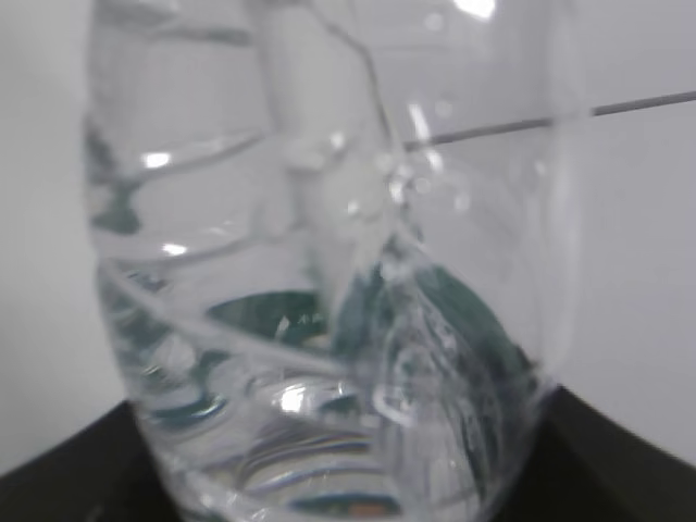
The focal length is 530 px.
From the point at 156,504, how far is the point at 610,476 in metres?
0.059

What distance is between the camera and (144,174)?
0.972ft

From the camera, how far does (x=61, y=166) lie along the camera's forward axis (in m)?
0.281

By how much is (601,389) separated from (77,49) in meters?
0.353

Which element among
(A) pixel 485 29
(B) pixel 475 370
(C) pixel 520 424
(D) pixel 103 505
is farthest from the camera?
(A) pixel 485 29

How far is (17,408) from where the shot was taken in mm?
229

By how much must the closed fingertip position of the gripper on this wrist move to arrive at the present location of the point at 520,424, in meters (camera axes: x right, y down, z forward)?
(0.027, 0.003, -0.039)

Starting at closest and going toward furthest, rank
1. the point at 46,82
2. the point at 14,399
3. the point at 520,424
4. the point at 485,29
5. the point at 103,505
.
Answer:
1. the point at 103,505
2. the point at 520,424
3. the point at 14,399
4. the point at 46,82
5. the point at 485,29

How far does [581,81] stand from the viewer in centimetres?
31.9

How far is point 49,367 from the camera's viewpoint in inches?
9.83

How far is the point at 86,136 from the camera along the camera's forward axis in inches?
11.86

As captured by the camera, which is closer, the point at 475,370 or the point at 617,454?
the point at 617,454

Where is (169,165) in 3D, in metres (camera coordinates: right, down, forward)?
(-0.102, -0.042, 0.302)

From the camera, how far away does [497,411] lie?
93 mm

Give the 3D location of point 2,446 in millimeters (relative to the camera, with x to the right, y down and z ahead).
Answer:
(-141, 83, 218)

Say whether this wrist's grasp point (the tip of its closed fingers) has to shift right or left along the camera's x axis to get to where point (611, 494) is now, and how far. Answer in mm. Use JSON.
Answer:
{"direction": "right", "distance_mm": 31}

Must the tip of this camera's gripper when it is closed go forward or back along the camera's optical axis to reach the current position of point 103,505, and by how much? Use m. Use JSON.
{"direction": "back", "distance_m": 0.061}

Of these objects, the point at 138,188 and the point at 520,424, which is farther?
the point at 138,188

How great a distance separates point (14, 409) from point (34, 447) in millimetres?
20

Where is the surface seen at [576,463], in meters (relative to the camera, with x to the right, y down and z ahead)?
(0.029, 0.028, 0.068)

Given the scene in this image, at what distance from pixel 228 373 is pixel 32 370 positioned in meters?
0.174

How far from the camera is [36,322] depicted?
0.247 m

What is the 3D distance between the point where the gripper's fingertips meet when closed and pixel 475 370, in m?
0.031

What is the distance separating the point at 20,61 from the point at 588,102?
0.310 m

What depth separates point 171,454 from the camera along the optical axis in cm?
8.0

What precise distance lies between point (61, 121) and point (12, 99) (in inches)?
1.19

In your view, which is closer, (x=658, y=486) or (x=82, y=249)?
(x=658, y=486)
